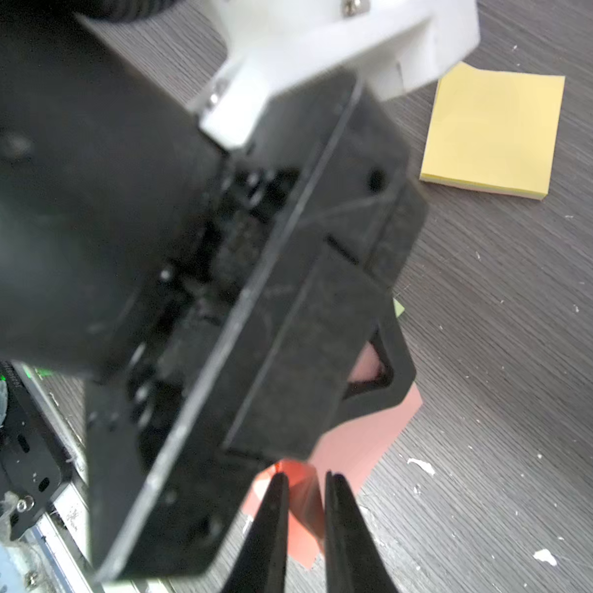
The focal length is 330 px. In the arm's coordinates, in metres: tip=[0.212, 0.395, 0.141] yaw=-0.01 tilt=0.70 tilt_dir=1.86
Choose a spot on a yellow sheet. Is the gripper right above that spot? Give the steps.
Yellow sheet: pixel (494, 122)
Going straight down, the gripper lands at: (360, 424)
Gap right in the image: about 0.089 m
Gap up in the image: about 0.176 m
Image right, in the arm's axes = (cos(yaw), sin(yaw)) = (cos(-0.01), sin(-0.01)) = (1.000, -0.010)
Image up, in the arm's axes = (-sin(yaw), cos(yaw)) = (0.010, 1.000)
Move = gap right * image right + gap up * image up = 0.089 * (1.000, -0.010) + 0.176 * (0.010, 1.000) = (0.091, 0.175) m
Goal = tip + move = (0.212, 0.395) + (0.091, 0.175) = (0.303, 0.570) m
Distance to move = sqrt(0.091^2 + 0.175^2) = 0.197 m
Lined up (within 0.02 m)? 0.197 >= 0.02, so no
